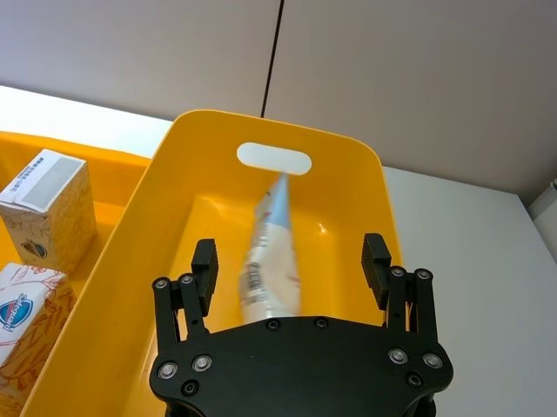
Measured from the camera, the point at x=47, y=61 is 0.444 m away.
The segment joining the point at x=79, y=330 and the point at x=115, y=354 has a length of 0.057 m.
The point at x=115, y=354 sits 0.233 m from the camera.
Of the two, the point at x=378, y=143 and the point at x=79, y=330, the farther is the point at x=378, y=143.
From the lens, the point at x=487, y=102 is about 0.397 m away.
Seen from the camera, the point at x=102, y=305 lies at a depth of 0.209 m.
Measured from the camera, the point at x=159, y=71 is 0.434 m away.
